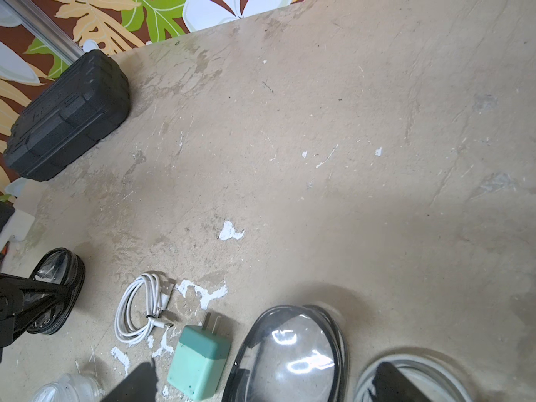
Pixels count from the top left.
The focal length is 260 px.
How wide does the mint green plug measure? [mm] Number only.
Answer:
45
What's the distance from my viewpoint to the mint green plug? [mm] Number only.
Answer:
220
